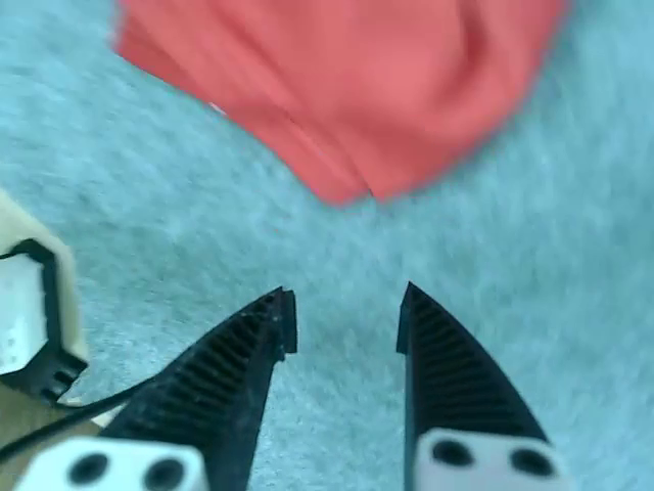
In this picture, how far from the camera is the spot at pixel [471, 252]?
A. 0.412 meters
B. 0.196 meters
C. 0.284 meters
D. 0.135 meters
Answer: B
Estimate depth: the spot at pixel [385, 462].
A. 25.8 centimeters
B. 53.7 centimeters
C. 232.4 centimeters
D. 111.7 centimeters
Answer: A
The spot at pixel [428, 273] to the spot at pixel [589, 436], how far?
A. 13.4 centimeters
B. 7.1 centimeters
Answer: A
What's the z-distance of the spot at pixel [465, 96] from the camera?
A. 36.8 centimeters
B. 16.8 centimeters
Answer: B
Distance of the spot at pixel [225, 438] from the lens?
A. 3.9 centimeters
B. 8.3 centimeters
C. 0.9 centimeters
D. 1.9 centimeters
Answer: B
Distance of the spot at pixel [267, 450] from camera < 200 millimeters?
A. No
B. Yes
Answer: A
